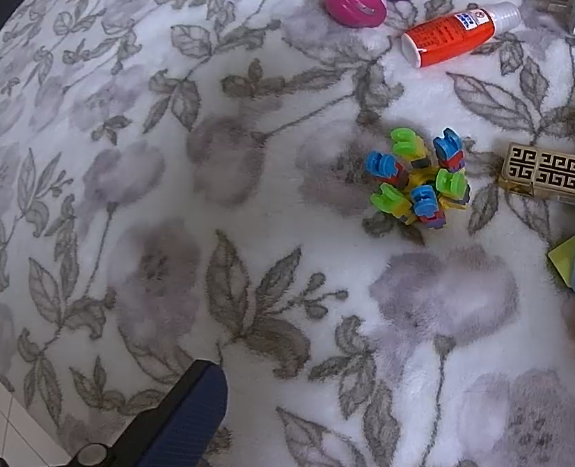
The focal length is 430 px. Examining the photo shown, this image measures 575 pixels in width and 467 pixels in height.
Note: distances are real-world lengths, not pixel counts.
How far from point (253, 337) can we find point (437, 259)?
0.309ft

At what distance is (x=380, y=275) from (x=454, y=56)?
13.2 cm

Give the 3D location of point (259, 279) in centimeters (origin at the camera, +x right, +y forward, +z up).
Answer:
(-1.4, 20.8, -2.2)

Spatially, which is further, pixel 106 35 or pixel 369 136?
pixel 106 35

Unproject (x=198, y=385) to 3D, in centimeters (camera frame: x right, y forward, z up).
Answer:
(-2.3, 9.9, -3.6)

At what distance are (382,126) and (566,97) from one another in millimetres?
105

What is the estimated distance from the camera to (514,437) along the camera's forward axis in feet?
0.489

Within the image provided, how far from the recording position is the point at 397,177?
0.572ft

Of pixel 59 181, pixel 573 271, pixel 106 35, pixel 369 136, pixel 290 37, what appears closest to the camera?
pixel 573 271

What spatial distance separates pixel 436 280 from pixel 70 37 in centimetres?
39.4

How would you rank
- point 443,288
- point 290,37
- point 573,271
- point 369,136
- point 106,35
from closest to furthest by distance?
1. point 573,271
2. point 443,288
3. point 369,136
4. point 290,37
5. point 106,35

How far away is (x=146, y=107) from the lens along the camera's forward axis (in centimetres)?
27.3

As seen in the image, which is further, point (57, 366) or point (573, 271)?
point (57, 366)

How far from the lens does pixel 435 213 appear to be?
0.174m

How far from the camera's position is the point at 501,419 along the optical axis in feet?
0.504

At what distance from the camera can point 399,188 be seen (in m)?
0.174

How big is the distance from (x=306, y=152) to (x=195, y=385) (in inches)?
5.95

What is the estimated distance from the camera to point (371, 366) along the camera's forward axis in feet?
0.588

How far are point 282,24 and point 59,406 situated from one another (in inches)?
11.01

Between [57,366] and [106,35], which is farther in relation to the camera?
[106,35]

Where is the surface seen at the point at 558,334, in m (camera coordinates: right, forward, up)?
(0.117, 0.157, -0.046)

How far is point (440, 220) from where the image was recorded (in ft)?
0.589

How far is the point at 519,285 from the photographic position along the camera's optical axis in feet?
0.555
